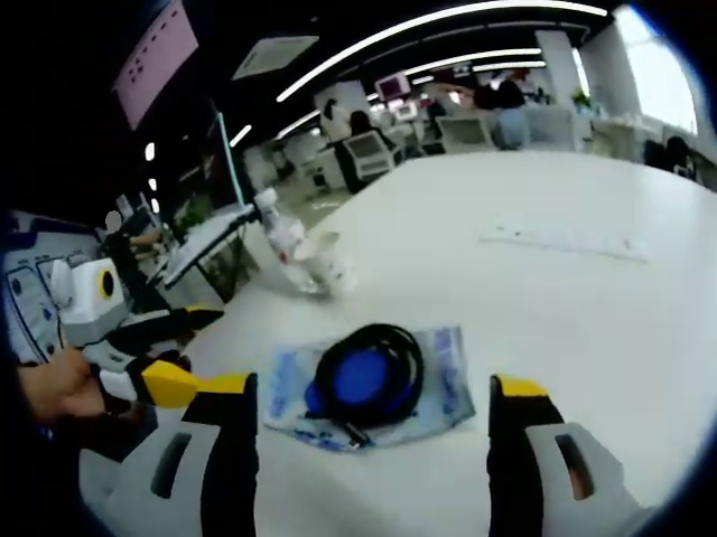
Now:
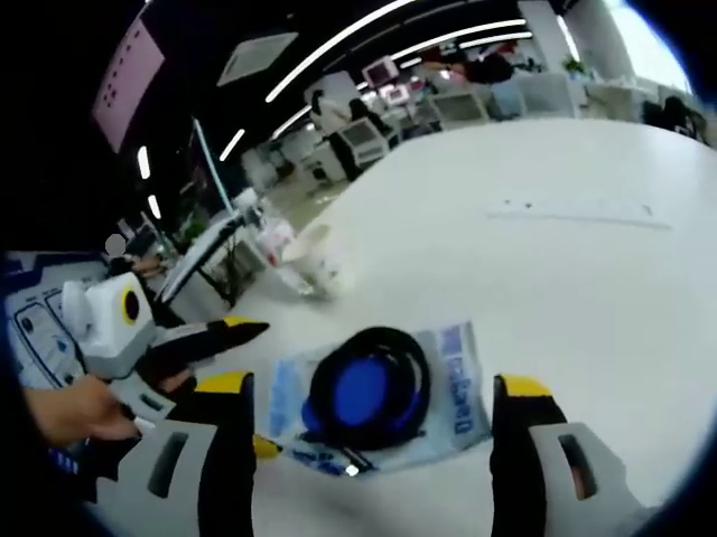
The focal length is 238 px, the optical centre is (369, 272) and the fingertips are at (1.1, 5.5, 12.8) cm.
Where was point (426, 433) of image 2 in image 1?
[419, 413]
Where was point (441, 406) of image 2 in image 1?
[433, 392]
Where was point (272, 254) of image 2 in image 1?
[284, 252]
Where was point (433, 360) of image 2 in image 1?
[426, 354]
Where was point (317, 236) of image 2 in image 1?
[328, 241]
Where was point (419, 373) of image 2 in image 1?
[414, 364]
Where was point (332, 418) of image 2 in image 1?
[335, 399]
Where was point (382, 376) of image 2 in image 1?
[382, 365]
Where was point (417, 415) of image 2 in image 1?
[411, 399]
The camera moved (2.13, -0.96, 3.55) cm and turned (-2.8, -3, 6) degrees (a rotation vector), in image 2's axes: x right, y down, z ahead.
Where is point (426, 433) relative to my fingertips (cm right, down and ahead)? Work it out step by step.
Same point in image 1: (419, 413)
Lens distortion: too large to triangulate
Depth: about 13.5 cm
Right of the camera: about 3.9 cm
Down from the camera: about 11.2 cm
Offset = (right, down, depth) - fingertips = (3.9, 11.2, 13.5) - (1.1, 5.5, 12.8) = (2.8, 5.7, 0.7) cm
Between the fingers? no
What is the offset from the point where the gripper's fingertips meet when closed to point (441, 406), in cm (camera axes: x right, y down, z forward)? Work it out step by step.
Same point in image 1: (433, 392)
Lens distortion: too large to triangulate
Depth: about 14.3 cm
Right of the camera: about 5.1 cm
Down from the camera: about 9.4 cm
Offset = (right, down, depth) - fingertips = (5.1, 9.4, 14.3) - (1.1, 5.5, 12.8) = (4.0, 3.9, 1.5) cm
Between the fingers? no
